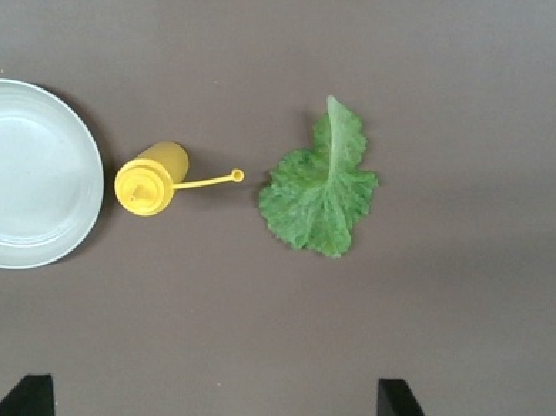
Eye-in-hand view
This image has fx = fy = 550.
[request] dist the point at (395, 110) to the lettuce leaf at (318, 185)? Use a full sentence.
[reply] Between the point at (395, 110) and the lettuce leaf at (318, 185), the distance is 4.5 inches.
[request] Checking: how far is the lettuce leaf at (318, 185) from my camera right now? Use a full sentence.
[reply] The lettuce leaf at (318, 185) lies at roughly 22.6 inches from the camera.
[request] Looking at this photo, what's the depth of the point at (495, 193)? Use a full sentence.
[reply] In camera coordinates, the point at (495, 193) has a depth of 24.1 inches.
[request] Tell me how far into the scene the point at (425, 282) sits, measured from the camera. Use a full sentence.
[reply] The distance from the camera to the point at (425, 282) is 24.9 inches.
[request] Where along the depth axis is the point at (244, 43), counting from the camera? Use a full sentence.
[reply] The photo places the point at (244, 43) at a depth of 22.0 inches.
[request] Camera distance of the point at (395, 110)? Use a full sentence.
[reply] The distance between the camera and the point at (395, 110) comes out to 23.0 inches.
